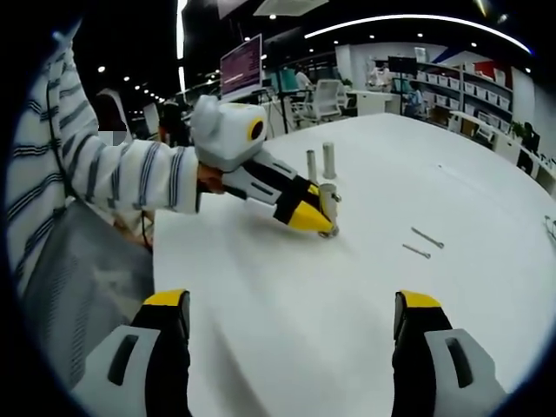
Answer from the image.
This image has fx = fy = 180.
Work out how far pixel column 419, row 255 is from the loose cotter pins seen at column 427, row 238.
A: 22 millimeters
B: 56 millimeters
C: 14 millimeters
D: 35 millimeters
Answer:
D
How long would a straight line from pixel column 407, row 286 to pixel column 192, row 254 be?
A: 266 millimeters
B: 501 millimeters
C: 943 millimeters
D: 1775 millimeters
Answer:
A
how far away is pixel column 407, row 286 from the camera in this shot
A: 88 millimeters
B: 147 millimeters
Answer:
B
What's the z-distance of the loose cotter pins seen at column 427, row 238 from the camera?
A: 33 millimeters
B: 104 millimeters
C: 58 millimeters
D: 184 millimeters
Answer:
D
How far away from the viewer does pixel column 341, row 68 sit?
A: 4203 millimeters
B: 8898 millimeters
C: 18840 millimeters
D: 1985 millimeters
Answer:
A
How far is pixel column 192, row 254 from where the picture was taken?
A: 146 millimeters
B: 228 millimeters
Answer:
B
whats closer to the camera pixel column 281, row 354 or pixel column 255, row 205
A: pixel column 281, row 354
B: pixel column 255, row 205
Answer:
A
